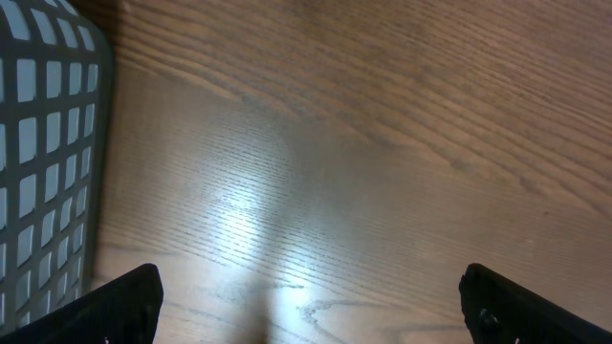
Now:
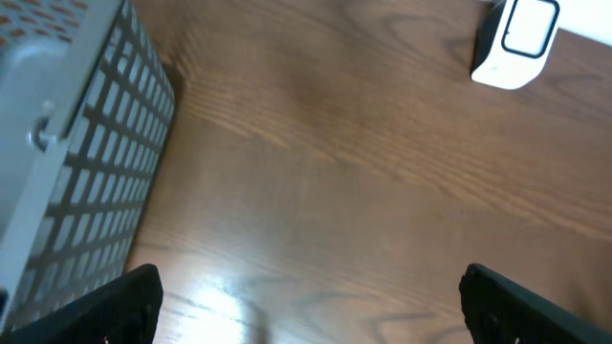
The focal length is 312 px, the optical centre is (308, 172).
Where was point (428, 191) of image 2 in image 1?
[503, 186]
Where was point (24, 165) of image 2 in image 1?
out of view
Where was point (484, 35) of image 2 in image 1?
out of view
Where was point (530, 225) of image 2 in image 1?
out of view
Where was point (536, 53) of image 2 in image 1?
out of view
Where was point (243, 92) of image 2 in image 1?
[222, 20]
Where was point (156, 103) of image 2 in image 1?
[36, 94]
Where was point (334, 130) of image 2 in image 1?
[372, 90]
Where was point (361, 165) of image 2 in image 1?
[409, 147]
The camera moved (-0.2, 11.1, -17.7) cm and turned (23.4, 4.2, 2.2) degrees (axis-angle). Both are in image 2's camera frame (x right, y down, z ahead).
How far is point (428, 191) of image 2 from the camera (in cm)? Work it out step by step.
In image 1: (503, 186)
Lens distortion: small
Corrected for the turn = (503, 186) rotated by (-23.4, -4.2, -2.2) degrees = (493, 312)
Shift in y = 312 - 191 = 121 px
Pixels from centre = 312 - 172 = 140 px
Depth = (focal length * move down - pixels from centre * move ahead) / shift = (312 * 11.1 - 140 * (-17.7)) / 121 = (3463.2 - (-2478)) / 121 = 5941.2 / 121 = 49.1 cm
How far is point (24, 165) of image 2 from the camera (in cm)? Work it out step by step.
In image 1: out of view, so can't triangulate
Depth by eye ~ 42.7 cm
